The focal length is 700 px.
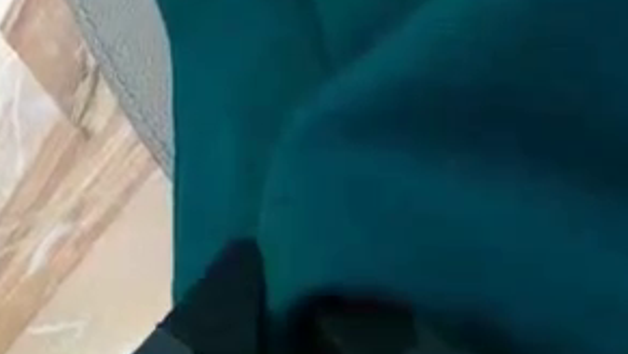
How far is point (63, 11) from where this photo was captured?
159mm

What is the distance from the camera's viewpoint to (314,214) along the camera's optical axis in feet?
0.297

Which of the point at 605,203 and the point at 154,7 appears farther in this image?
the point at 154,7

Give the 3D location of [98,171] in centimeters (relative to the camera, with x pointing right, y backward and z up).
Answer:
(-5.0, -15.6, 0.1)

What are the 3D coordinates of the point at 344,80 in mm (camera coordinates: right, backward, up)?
(4, -112, 15)

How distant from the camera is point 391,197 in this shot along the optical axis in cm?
9.4

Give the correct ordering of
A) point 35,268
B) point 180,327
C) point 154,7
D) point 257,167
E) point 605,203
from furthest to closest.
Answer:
1. point 35,268
2. point 154,7
3. point 257,167
4. point 605,203
5. point 180,327

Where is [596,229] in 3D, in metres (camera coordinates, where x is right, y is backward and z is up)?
(0.037, -0.100, -0.007)

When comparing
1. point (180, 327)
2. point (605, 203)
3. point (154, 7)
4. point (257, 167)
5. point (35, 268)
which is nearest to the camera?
point (180, 327)

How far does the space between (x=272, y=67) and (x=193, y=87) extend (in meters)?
0.018

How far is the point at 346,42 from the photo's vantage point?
0.120 m

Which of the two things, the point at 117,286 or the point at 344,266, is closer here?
the point at 344,266

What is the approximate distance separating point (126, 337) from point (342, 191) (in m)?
0.084

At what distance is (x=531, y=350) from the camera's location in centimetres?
8.9

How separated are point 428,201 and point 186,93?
0.193ft

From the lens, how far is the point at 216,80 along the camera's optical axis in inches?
5.11

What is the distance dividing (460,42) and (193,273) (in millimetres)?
64

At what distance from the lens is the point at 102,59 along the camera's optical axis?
0.505 feet

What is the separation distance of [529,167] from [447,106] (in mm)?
14

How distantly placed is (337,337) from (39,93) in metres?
0.119

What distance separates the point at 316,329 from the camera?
0.079 metres

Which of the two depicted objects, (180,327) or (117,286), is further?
(117,286)

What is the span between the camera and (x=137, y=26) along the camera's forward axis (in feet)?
0.489
